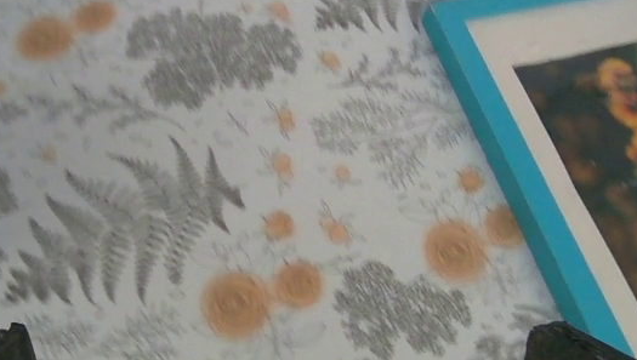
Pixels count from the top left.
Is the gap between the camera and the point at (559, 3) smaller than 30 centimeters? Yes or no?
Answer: no
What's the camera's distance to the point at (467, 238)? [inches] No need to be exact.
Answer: roughly 14 inches
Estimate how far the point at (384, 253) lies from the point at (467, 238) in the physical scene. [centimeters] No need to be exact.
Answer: roughly 6 centimeters
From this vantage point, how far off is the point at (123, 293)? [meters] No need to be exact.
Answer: roughly 0.31 meters
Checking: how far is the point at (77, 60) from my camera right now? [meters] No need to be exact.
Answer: roughly 0.36 meters
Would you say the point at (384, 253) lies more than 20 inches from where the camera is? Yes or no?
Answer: no
